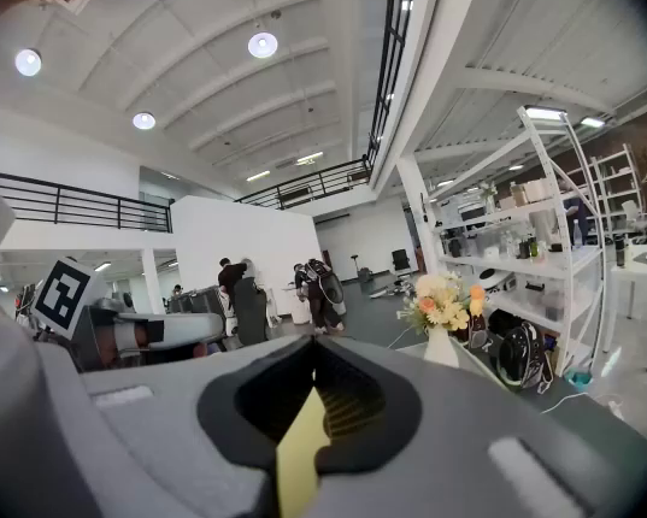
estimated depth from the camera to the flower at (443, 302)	0.39 m
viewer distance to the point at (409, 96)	1.52 m
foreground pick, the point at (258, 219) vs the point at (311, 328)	the point at (311, 328)
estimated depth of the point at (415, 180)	2.49 m
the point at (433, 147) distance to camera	2.75 m
